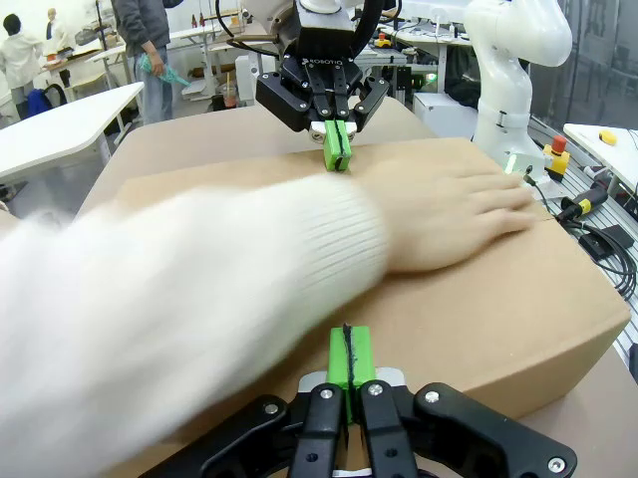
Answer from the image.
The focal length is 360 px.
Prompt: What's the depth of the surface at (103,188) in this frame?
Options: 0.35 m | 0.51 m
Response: 0.51 m

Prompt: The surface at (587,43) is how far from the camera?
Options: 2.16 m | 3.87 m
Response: 2.16 m

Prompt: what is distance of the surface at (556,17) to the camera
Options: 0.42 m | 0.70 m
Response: 0.42 m

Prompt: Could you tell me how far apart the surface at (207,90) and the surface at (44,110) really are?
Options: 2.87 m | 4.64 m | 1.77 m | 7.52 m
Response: 1.77 m

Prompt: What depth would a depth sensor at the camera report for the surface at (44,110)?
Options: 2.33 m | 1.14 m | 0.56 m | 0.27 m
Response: 2.33 m

